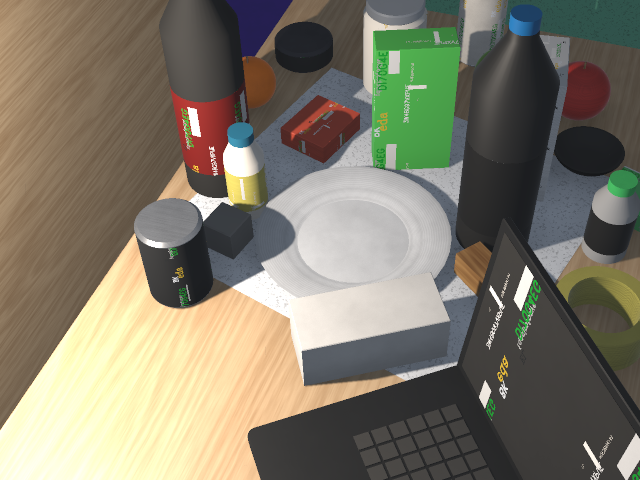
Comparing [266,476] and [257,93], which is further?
[257,93]

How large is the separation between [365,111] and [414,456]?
0.540 metres

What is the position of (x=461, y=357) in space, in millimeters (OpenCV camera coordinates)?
(147, 122, 966)

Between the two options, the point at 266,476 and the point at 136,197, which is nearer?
the point at 266,476

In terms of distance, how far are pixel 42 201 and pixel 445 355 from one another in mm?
669

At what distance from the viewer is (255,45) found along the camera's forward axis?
9.634 ft

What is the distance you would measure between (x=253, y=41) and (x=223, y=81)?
1960mm

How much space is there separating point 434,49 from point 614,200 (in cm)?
26.3

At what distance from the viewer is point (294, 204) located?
1148mm

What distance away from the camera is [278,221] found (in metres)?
1.128

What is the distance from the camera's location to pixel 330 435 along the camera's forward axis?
0.927 metres

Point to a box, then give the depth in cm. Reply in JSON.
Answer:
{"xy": [320, 128], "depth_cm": 121.5}

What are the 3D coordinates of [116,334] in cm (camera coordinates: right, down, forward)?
(-22.7, 10.5, 103.5)

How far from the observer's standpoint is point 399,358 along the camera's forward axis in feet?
3.225

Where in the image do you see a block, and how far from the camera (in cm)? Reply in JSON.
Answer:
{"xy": [228, 230], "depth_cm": 107.8}

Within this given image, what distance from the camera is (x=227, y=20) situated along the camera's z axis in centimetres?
101.3

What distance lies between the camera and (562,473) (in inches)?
31.68

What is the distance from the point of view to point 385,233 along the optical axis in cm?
112.0

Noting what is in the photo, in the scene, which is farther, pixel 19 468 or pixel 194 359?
pixel 194 359
